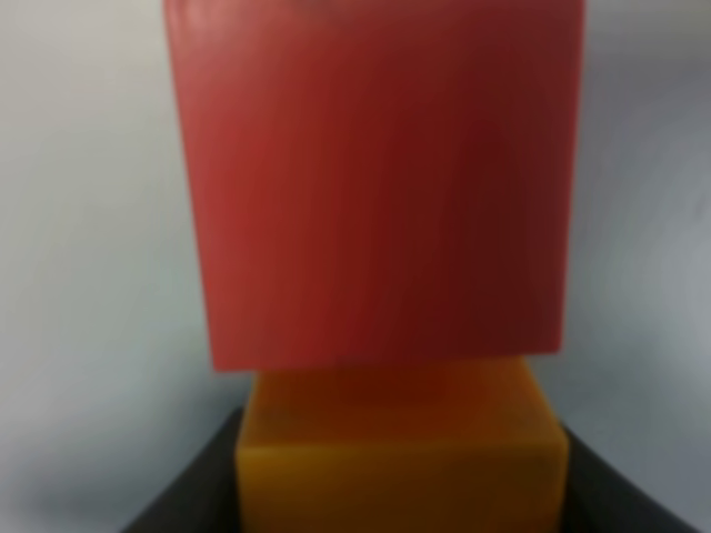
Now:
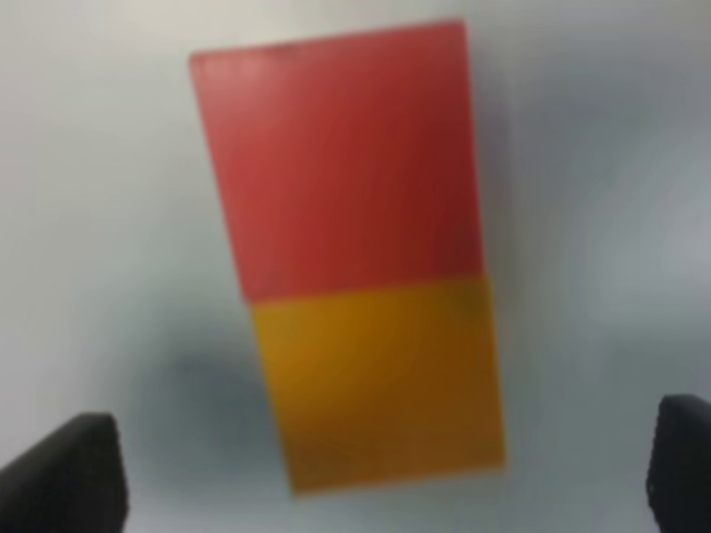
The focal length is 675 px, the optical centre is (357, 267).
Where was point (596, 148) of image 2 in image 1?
[672, 157]
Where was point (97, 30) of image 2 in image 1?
out of view
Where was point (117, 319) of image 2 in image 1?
[65, 298]
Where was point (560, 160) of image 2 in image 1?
[628, 166]
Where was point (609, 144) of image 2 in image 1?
[688, 155]
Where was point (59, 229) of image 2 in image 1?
[1, 179]
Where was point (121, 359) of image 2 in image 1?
[66, 346]
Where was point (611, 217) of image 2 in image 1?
[675, 241]
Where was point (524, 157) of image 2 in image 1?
[587, 157]
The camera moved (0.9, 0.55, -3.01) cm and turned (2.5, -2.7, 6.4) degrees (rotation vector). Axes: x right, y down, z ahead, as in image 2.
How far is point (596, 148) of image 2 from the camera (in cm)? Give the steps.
Same point in image 1: (672, 157)
Lens distortion: small
Corrected for the turn = (672, 157) rotated by (-2.5, 2.7, -6.4) degrees = (696, 148)
Disparity in x = 696 - 596 = 100 px
Pixels from centre = 696 - 357 = 339 px
Depth = (focal length * move right - pixels from centre * move ahead) / disparity = (675 * 0.9 - 339 * (-3.01)) / 100 = (607.5 - (-1020.39)) / 100 = 1627.89 / 100 = 16.3 cm
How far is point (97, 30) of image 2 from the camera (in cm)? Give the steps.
Same point in image 1: out of view, so can't triangulate
Estimated depth ≈ 14.8 cm
